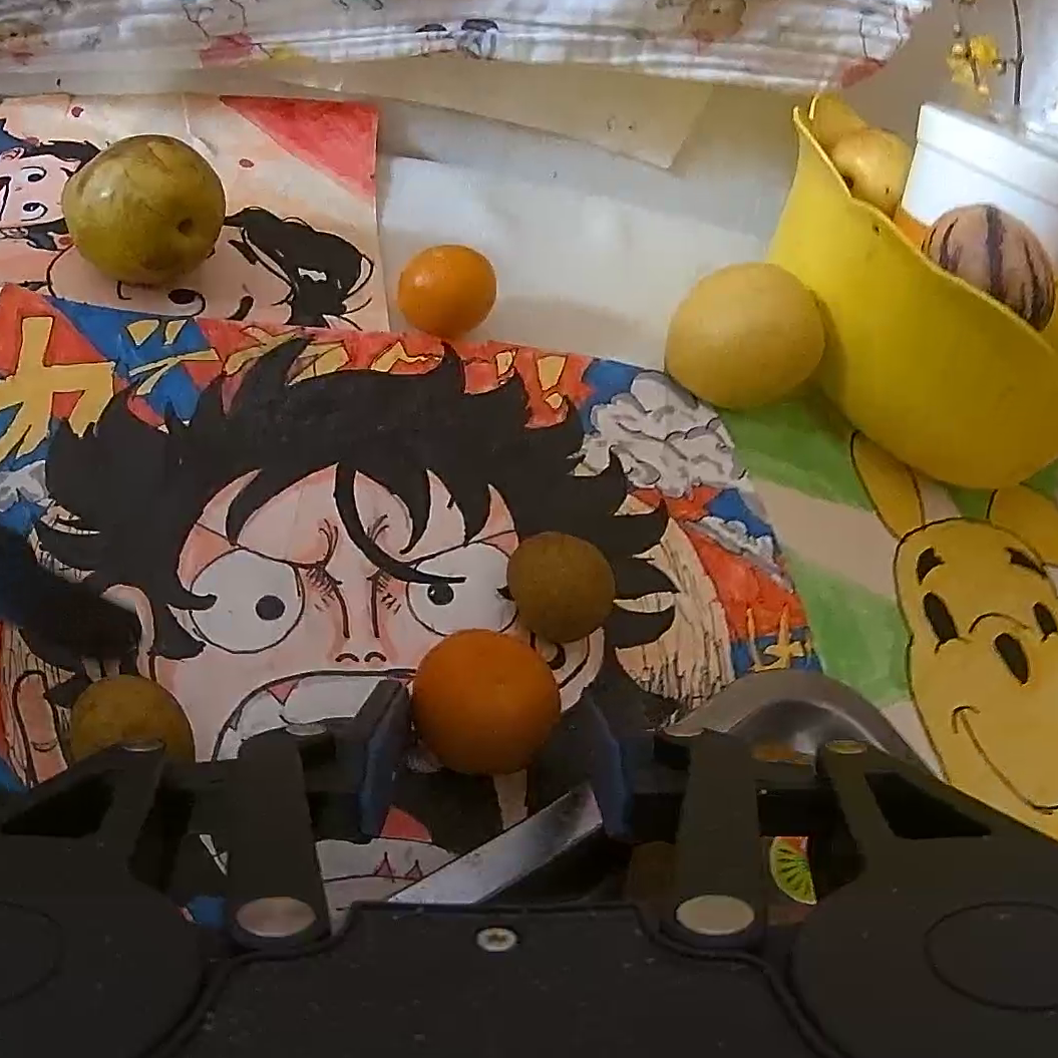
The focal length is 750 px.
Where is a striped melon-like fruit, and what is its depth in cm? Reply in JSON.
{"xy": [976, 243], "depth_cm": 19.8}
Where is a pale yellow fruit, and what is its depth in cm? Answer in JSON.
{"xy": [747, 333], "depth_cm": 25.2}
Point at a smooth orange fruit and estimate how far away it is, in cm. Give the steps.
Location: (485, 699)
Opposite edges: (485, 630), (485, 773)
Size in pixels = 773 - 630 = 143 px
Actual size: about 3.2 cm
Distance from the camera = focal length * actual size / size in pixels = 750 * 3.2 / 143 = 16.8 cm
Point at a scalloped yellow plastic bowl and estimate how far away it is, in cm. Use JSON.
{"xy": [976, 396], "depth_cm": 23.3}
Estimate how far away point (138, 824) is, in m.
0.07
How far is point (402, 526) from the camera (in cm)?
20.5
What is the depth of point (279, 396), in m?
0.22
